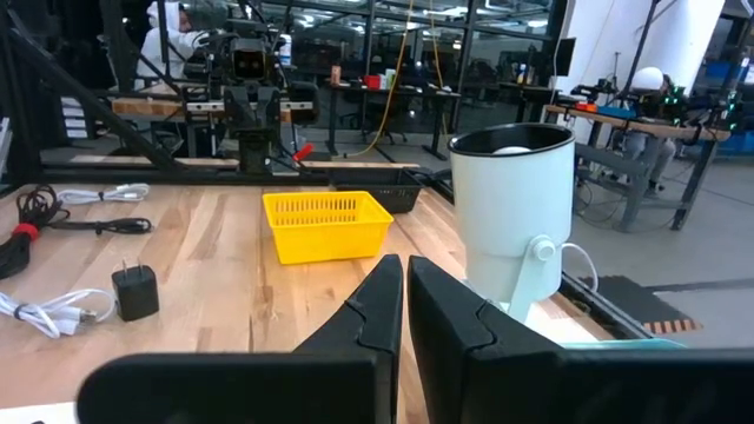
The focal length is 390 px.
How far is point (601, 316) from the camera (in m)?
0.41
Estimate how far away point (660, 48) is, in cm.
391.9
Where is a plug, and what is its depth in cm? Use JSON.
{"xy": [134, 280], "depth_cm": 34.4}
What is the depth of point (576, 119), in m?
3.71
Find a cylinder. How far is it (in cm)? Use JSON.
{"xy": [511, 159], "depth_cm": 29.9}
